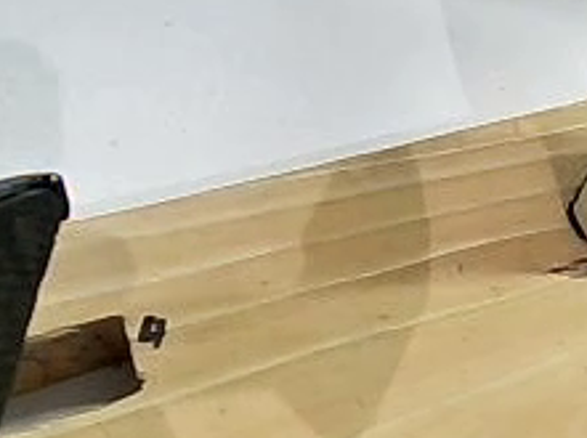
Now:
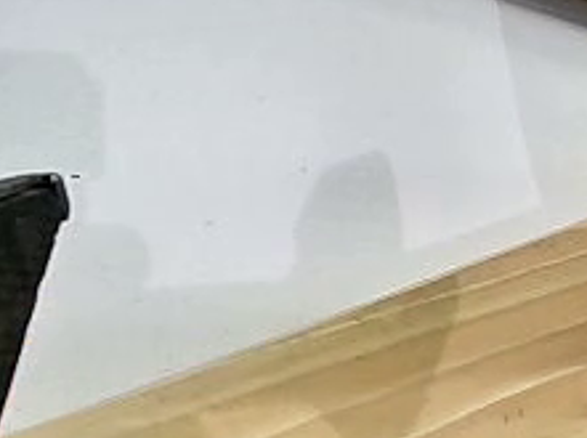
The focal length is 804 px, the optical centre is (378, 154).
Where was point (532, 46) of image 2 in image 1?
out of view
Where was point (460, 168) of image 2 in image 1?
[371, 92]
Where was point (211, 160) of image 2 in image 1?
[116, 84]
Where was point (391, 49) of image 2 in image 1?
out of view
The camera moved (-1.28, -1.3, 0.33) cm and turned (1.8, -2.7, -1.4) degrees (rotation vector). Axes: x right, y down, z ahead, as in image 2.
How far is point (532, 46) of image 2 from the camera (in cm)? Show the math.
In image 1: out of view, so can't triangulate
Estimated depth ≈ 22.7 cm
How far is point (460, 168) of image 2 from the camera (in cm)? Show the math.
In image 1: (371, 92)
Lens distortion: small
Without the rotation = (371, 92) rotated by (-1.8, 2.7, 1.4) degrees = (410, 118)
Parallax in x = 410 − 460 = -50 px
Pixels from centre = 410 − 378 = 32 px
Depth = (focal length × move right − pixels from centre × move ahead) ÷ parallax = (804 × (-1.28) − 32 × 0.33) ÷ (-50) = (-1029.12 − 10.56) ÷ (-50) = -1039.68 ÷ (-50) = 20.8 cm
